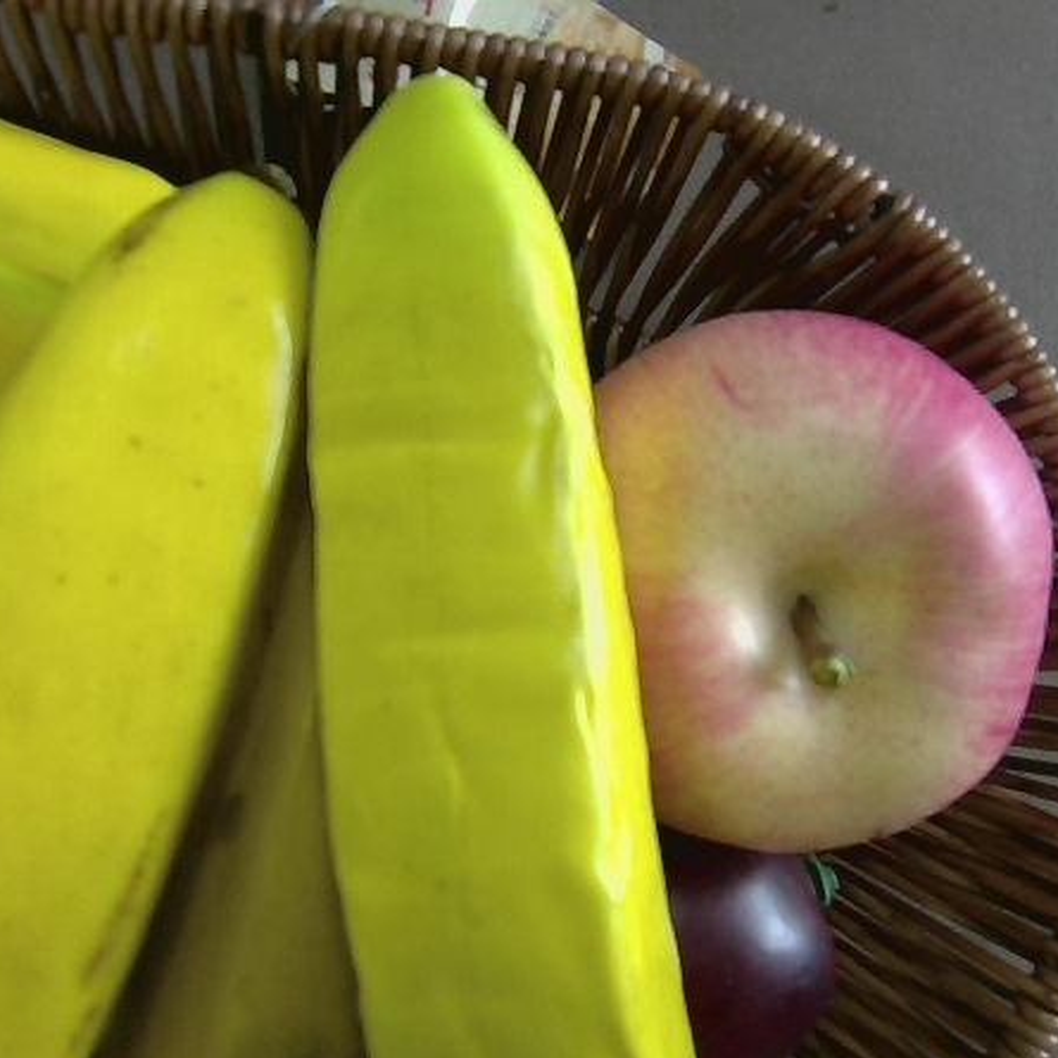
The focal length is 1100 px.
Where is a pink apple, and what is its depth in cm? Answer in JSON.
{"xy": [838, 521], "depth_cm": 14.4}
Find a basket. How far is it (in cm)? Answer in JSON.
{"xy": [704, 208], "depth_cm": 19.1}
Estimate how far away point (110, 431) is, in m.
0.12
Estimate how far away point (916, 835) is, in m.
0.21
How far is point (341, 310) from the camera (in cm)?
11.9
